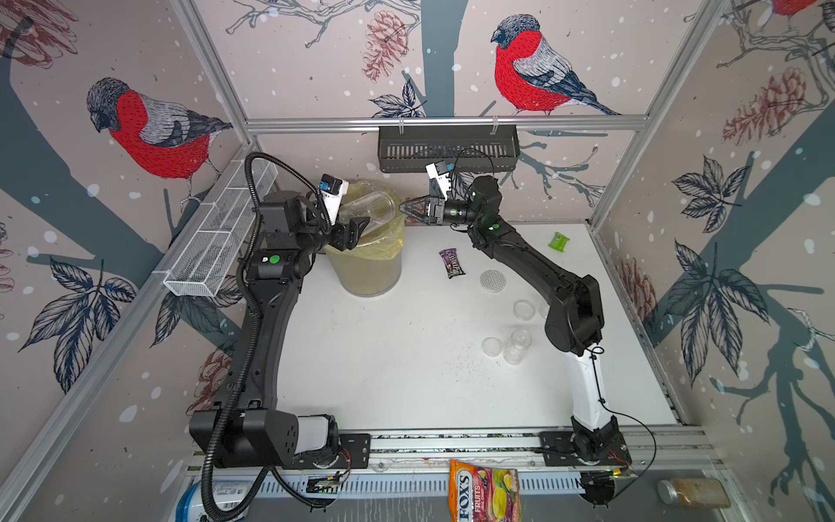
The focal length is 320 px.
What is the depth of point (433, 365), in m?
0.885
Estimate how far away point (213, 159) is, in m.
0.841
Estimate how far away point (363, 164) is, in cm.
108.8
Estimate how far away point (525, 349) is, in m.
0.811
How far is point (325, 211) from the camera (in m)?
0.584
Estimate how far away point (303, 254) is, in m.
0.534
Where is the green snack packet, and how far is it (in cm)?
(558, 242), 115.8 cm
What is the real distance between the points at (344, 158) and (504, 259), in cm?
68.0
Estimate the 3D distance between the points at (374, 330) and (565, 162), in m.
0.844
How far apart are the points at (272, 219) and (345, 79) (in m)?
0.556
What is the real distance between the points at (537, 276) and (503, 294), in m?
0.443
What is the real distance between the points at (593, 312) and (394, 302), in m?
0.624
